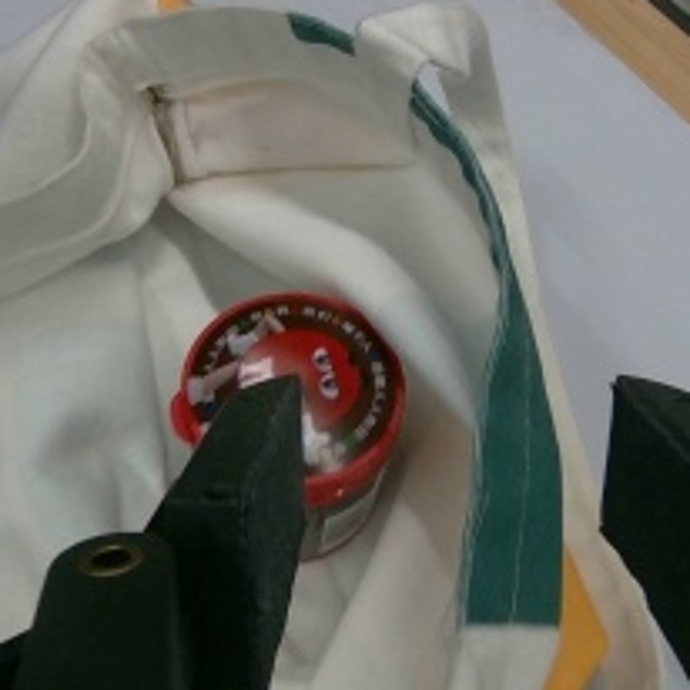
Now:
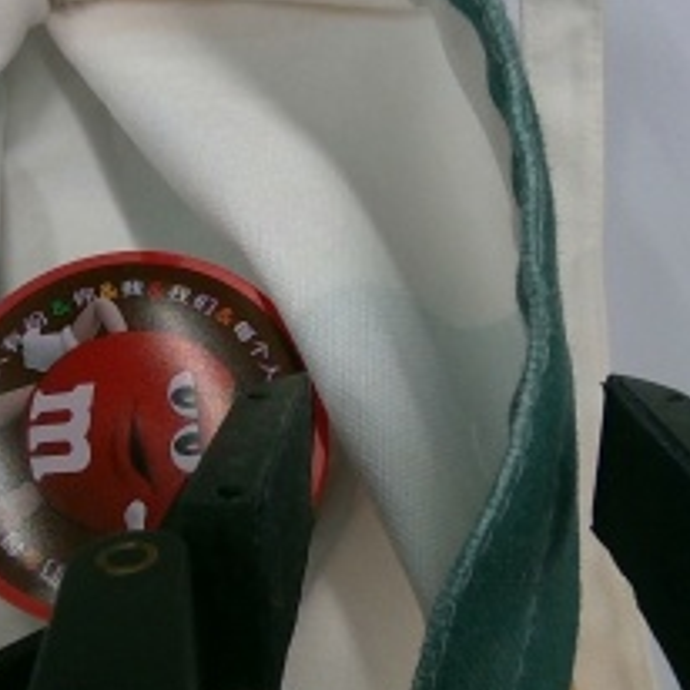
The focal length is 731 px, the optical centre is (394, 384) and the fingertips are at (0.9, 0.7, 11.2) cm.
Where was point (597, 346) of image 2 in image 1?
[551, 364]
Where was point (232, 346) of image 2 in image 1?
[343, 335]
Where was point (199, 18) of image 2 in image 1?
[270, 181]
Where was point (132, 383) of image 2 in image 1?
[292, 355]
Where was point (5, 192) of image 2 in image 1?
[142, 303]
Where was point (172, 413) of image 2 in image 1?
[316, 369]
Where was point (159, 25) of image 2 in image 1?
[245, 187]
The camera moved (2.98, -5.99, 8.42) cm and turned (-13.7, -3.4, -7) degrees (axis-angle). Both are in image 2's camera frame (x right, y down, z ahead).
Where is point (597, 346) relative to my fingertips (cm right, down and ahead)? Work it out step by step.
In image 1: (551, 364)
Lens distortion: small
With the camera's turn undone = (551, 364) rotated by (13.7, 3.4, 7) degrees = (616, 207)
Shift in y = 207 - 346 = -139 px
Pixels from centre = 207 - 384 = -177 px
Depth = (focal length * move down - pixels from centre * move ahead) / shift = (731 * (-5.99) - (-177) * 8.42) / (-139) = (-4378.69 - (-1490.34)) / (-139) = -2888.35 / (-139) = 20.8 cm
Right of the camera = (x - centre x) * depth / focal length = (597 - 394) * 20.8 / 731 = 5.8 cm
Down from the camera = (y - centre y) * depth / focal length = (346 - 384) * 20.8 / 731 = -1.1 cm
From the fingertips = (right, down, depth) - fingertips = (5.8, -1.1, 20.8) - (0.9, 0.7, 11.2) = (4.9, -1.8, 9.6) cm
If I closed now, would that point be between the fingertips? no
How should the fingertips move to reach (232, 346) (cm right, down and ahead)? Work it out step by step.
In image 1: (343, 335)
Lens distortion: small
With the camera's turn undone = (343, 335) rotated by (13.7, 3.4, 7) degrees = (403, 150)
Shift in y = 150 - 346 = -196 px
Pixels from centre = 150 - 384 = -234 px
Depth = (focal length * move down - pixels from centre * move ahead) / shift = (731 * (-5.99) - (-234) * 8.42) / (-196) = (-4378.69 - (-1970.28)) / (-196) = -2408.41 / (-196) = 12.3 cm
Right of the camera = (x - centre x) * depth / focal length = (232 - 394) * 12.3 / 731 = -2.7 cm
Down from the camera = (y - centre y) * depth / focal length = (346 - 384) * 12.3 / 731 = -0.6 cm
From the fingertips = (right, down, depth) - fingertips = (-2.7, -0.6, 12.3) - (0.9, 0.7, 11.2) = (-3.6, -1.3, 1.1) cm
If I closed now, would that point be between the fingertips? maybe
